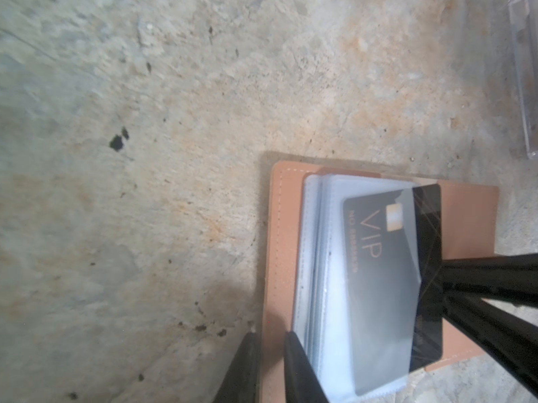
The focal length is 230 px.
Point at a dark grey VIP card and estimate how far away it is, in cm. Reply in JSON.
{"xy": [383, 276], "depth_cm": 10.9}
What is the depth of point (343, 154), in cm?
10.6
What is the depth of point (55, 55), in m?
0.067
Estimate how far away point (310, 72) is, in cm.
9.7
